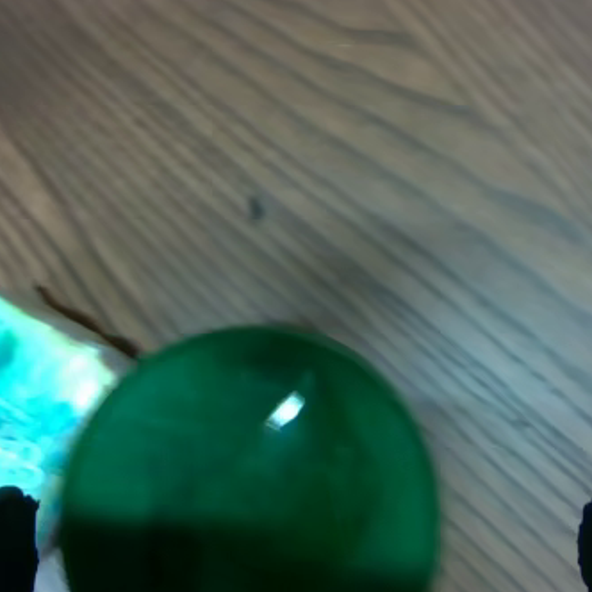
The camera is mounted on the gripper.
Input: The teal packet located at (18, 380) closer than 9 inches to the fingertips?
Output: Yes.
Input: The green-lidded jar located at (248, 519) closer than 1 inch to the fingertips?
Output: Yes.
